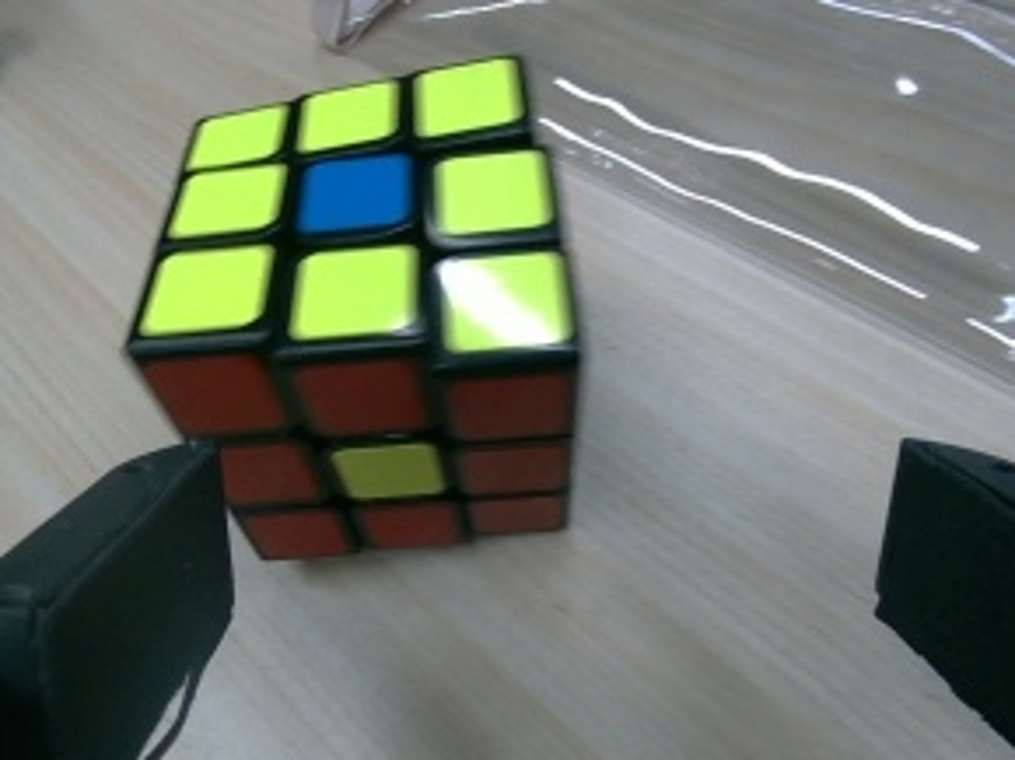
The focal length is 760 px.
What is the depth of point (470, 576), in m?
0.138
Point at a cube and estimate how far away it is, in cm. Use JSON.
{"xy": [362, 295], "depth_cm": 9.7}
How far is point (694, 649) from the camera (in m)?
0.126
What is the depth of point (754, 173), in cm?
17.8
